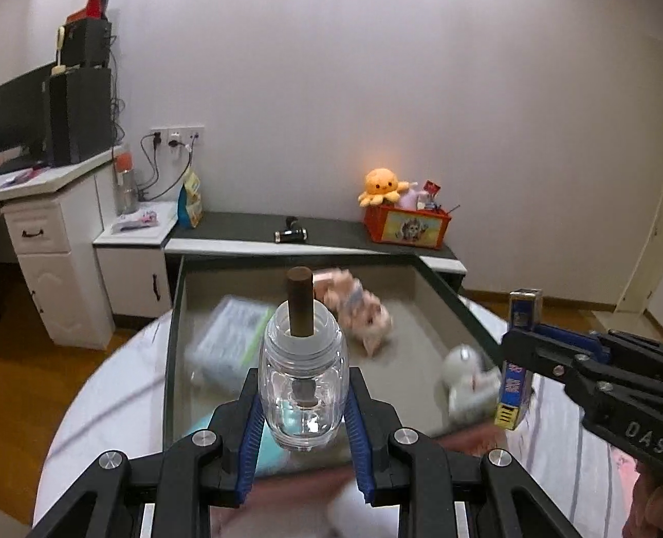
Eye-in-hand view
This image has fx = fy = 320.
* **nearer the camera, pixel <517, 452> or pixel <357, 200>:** pixel <517, 452>
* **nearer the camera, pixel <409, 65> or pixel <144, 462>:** pixel <144, 462>
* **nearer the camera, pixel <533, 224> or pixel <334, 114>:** pixel <334, 114>
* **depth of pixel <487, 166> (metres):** 1.41
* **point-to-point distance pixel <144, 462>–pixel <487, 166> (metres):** 1.69
